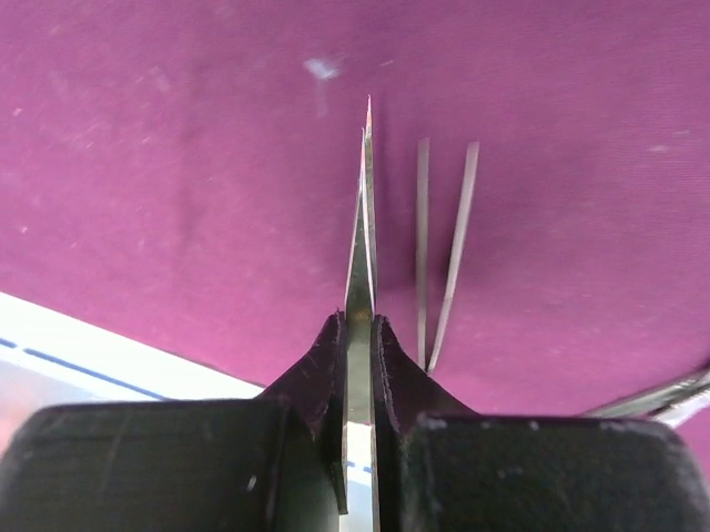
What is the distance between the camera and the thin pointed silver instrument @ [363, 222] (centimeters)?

Approximately 13.4cm.

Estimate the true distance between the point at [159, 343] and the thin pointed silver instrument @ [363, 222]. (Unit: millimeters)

Approximately 152mm.

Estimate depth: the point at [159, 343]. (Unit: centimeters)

Approximately 22.8cm.

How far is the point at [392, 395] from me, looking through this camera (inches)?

Approximately 3.2in.

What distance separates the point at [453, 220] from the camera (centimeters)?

Approximately 12.7cm.

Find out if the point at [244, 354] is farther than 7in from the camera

Yep.

